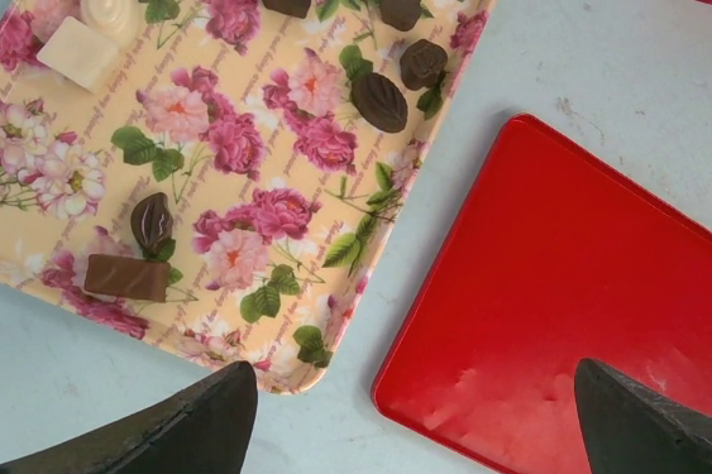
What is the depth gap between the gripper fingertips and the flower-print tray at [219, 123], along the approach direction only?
18.2 centimeters

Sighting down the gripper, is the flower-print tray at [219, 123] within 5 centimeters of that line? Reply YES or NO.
NO

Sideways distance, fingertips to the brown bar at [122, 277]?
14.8 centimeters left

